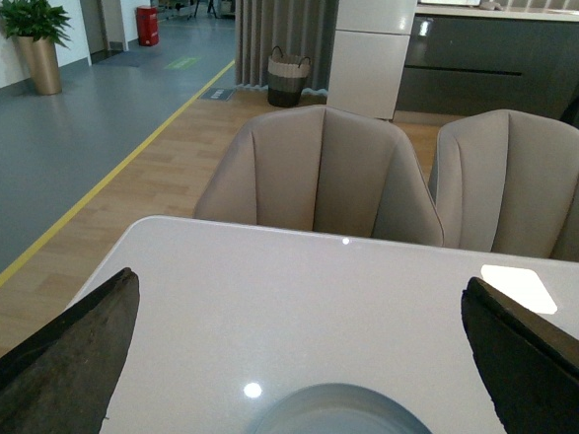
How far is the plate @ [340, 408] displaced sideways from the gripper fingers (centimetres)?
7.7 centimetres right
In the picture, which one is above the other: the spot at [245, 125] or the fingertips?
the spot at [245, 125]
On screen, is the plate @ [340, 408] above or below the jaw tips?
below
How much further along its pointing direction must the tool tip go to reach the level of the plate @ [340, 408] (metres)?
0.181 metres
